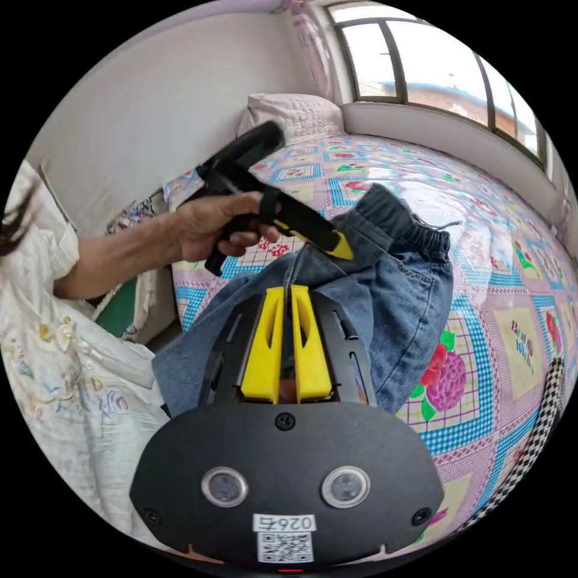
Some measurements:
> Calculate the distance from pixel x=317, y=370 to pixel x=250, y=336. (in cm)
3.6
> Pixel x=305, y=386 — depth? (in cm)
6.2
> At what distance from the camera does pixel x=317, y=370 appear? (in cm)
6.8
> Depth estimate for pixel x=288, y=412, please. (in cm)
4.8
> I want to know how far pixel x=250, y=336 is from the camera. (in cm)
8.2
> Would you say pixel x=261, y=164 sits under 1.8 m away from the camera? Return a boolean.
true
